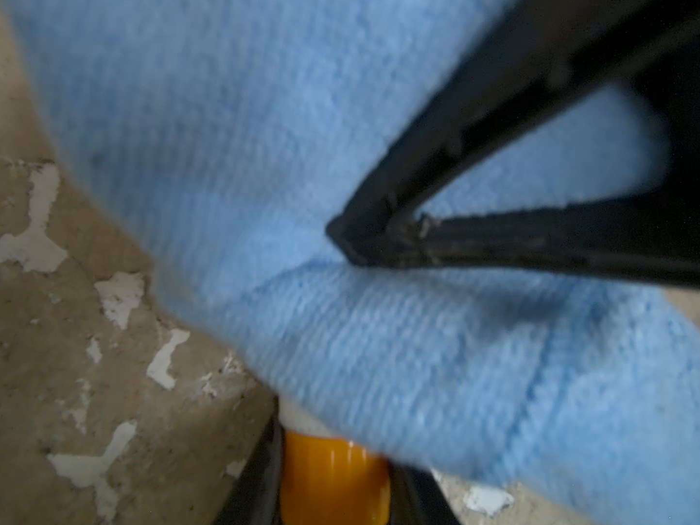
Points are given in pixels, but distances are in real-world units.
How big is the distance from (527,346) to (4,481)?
13.2 cm

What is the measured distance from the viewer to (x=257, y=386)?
101mm

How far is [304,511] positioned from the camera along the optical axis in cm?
7.3

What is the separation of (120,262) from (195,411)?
0.158ft

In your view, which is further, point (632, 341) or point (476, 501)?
point (476, 501)

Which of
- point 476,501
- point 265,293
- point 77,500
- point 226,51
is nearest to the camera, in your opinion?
point 226,51

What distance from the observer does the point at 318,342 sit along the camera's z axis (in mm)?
61

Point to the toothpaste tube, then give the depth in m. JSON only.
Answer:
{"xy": [333, 482], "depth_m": 0.073}

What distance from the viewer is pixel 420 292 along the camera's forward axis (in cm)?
6.4

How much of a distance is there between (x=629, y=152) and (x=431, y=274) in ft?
0.125

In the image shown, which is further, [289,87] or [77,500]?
[77,500]

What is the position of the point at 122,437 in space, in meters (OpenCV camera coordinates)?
(-0.065, 0.046, 0.092)

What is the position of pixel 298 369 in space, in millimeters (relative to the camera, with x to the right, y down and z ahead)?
(-10, 19, 62)

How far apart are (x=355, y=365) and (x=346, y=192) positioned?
29mm

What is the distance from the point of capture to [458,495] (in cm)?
10.9

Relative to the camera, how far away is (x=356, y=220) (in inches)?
2.48

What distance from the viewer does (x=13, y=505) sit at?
85mm

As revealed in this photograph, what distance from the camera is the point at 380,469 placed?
0.079 metres
